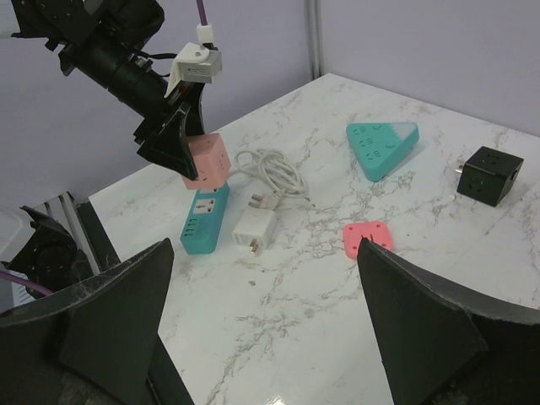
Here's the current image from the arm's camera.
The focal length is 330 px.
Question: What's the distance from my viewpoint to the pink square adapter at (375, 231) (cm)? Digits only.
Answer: 47.6

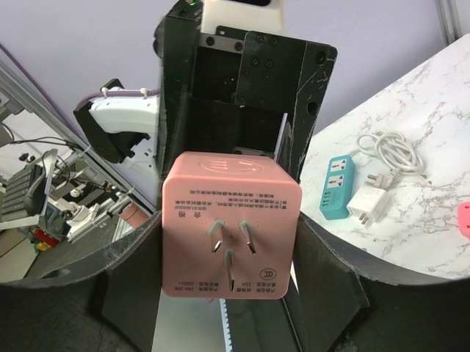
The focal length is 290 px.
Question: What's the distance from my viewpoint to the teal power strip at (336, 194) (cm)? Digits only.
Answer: 58.3

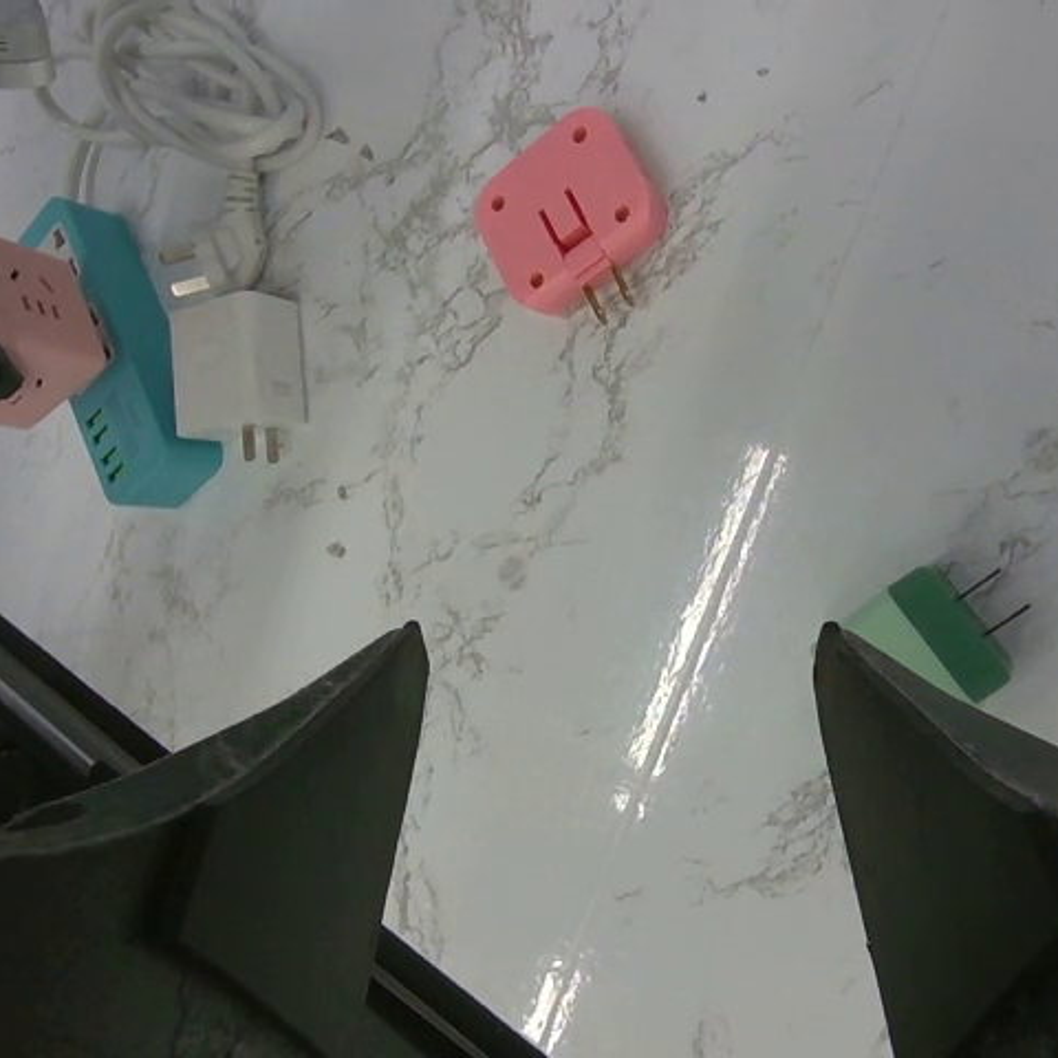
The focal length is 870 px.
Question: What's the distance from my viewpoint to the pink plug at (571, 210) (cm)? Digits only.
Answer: 31.0

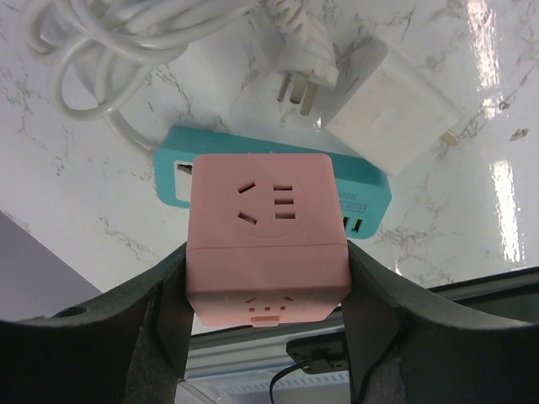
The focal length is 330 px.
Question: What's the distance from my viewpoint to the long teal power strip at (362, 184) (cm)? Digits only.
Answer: 21.0

